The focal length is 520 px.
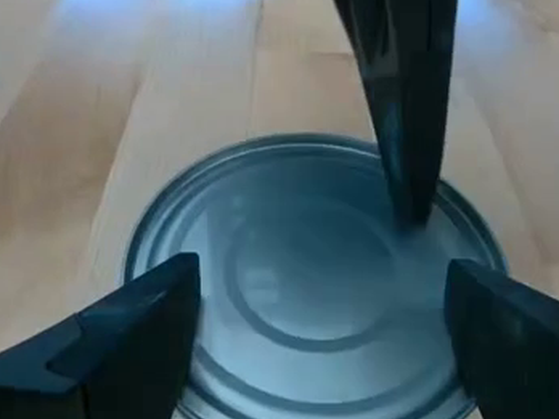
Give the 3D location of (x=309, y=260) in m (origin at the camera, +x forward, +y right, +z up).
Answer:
(0.119, 0.007, -0.012)

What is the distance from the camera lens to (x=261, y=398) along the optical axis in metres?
0.099

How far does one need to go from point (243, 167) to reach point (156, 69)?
135mm

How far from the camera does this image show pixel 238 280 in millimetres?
115

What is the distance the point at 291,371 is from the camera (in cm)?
10.3

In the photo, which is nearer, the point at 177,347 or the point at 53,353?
the point at 53,353

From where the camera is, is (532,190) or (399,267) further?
(532,190)

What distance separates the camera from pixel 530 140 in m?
0.224

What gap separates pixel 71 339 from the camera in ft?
0.224

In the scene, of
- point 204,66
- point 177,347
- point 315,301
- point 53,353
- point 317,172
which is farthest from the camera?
point 204,66

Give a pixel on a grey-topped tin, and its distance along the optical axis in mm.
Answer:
(312, 283), 115 mm

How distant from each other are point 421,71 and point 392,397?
68mm

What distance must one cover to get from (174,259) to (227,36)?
19.4 centimetres

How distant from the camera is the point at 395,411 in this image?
3.92 inches

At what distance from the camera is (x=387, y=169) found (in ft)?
0.414

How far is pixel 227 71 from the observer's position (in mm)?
247

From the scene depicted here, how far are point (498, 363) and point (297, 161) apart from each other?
0.230 ft

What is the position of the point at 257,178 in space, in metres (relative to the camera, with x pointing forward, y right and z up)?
(0.132, -0.006, 0.008)
